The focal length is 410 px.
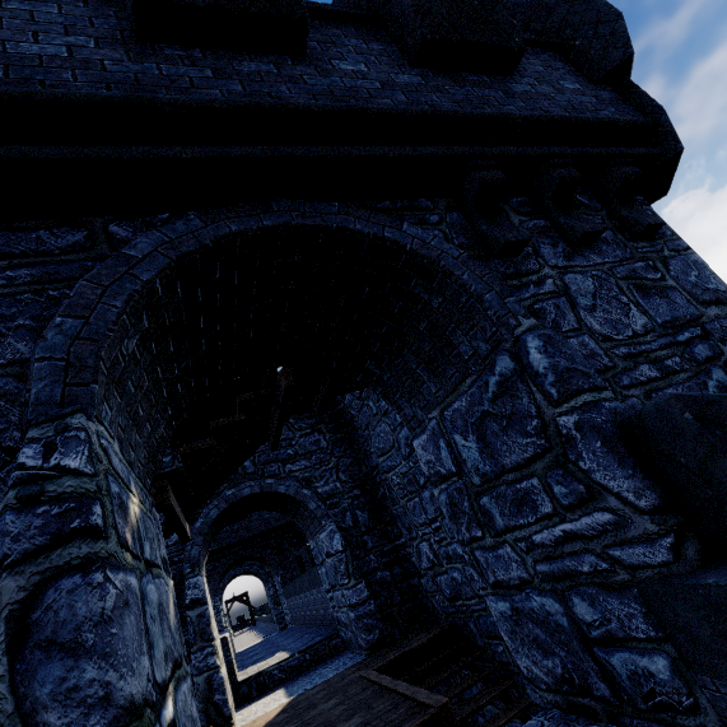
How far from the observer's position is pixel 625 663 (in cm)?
282

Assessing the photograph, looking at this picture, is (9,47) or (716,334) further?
(716,334)

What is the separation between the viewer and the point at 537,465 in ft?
10.4

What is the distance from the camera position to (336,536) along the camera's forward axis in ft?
31.0

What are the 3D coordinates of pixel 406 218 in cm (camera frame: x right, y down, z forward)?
(38, -128, 368)

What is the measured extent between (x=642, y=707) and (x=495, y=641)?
16.1 ft

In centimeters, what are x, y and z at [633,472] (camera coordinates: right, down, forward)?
(170, 70, 260)

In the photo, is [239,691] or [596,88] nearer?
[596,88]

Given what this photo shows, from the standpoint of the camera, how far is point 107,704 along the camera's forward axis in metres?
1.41

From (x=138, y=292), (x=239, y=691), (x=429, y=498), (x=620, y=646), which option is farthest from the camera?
(x=239, y=691)

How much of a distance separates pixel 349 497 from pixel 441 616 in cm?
331

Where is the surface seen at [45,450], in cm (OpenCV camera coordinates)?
(-147, 40, 182)

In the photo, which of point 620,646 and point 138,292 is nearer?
point 138,292

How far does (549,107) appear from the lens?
4.58 metres

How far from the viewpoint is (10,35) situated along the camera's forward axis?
9.11ft

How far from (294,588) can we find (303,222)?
1605cm

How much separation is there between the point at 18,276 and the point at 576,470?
3792mm

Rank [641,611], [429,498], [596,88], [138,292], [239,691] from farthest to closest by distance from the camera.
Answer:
[239,691] > [429,498] > [596,88] > [641,611] > [138,292]

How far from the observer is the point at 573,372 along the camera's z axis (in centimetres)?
292

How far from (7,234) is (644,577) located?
14.9 feet

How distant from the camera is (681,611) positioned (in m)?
2.34

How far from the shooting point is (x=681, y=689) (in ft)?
8.20

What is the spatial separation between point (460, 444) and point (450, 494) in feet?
2.29
